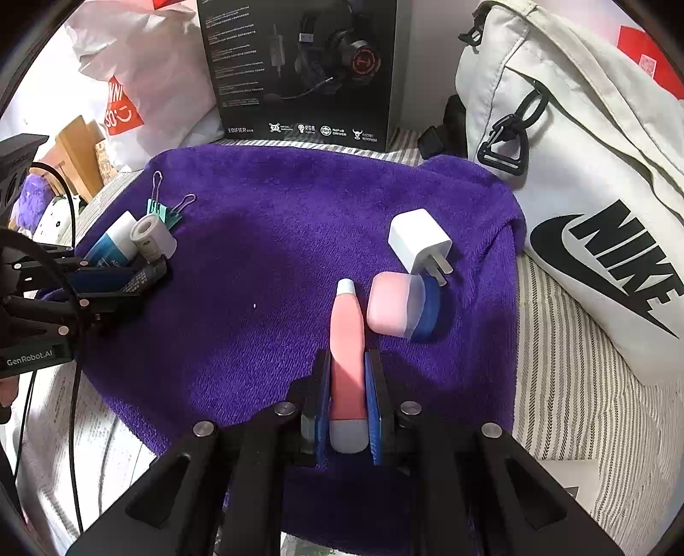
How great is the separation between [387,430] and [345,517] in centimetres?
6.5

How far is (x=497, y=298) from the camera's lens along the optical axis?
0.12 meters

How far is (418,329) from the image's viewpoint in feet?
0.40

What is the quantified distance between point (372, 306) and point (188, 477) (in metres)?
0.11

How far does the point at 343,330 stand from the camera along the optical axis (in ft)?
0.41

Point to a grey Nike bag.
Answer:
[589,180]

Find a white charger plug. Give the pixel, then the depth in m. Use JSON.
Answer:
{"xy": [421, 241], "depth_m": 0.136}

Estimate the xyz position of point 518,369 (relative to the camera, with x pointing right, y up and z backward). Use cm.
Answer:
(10.1, -4.7, -12.7)

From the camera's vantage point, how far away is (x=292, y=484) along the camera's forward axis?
9.5cm

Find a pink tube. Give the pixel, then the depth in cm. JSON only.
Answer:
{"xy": [347, 337], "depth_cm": 12.3}

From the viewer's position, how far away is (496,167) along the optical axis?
0.421 feet

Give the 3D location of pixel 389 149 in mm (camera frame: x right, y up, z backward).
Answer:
(45, 152, -250)

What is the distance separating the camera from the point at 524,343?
0.14 m

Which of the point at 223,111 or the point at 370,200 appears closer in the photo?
the point at 370,200

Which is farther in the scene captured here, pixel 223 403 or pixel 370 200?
pixel 370 200

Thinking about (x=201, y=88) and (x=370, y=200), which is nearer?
(x=370, y=200)

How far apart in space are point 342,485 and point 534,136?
0.686 feet

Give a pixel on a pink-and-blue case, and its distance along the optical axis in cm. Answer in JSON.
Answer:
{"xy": [399, 309], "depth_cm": 12.4}

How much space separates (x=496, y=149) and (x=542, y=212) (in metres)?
0.05

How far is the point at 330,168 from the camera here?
7.00 inches

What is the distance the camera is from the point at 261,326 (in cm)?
13.9
